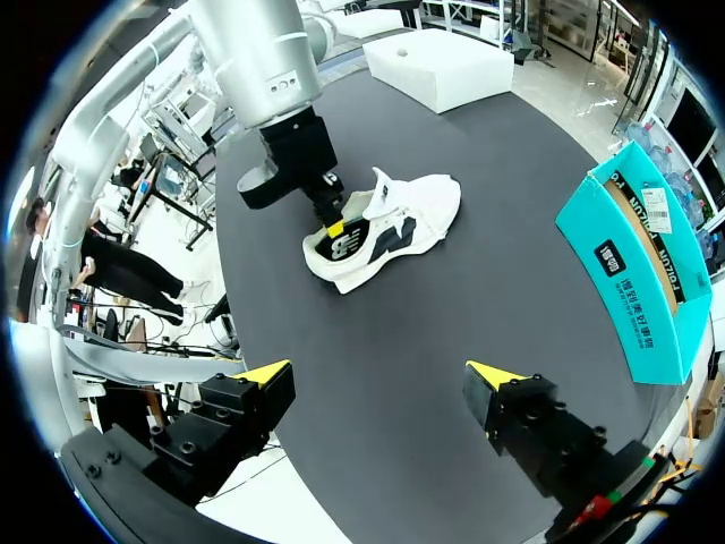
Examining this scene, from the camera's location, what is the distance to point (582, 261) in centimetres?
32.6

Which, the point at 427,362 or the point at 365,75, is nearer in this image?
the point at 427,362

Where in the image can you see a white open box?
[436,67]

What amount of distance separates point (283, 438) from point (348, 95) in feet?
3.116

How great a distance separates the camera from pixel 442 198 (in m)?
0.373

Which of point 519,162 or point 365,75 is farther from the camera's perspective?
point 365,75

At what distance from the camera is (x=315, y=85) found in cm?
16.7

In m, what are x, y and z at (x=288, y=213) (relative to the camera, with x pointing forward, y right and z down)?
(0.502, -0.209, -0.149)

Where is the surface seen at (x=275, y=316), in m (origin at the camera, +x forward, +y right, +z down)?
(0.437, -0.206, 0.075)

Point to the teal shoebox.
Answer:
(636, 295)

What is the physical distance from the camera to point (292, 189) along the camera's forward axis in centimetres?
23.6

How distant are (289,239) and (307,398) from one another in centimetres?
32.3

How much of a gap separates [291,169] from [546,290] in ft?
1.382

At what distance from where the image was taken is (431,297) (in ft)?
1.256

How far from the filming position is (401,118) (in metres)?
0.517

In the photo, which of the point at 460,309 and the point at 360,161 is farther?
the point at 360,161

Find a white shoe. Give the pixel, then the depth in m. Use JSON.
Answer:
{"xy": [398, 221], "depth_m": 0.349}

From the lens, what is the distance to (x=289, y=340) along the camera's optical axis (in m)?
0.417

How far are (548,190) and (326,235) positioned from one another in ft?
1.492

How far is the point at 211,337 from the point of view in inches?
35.81
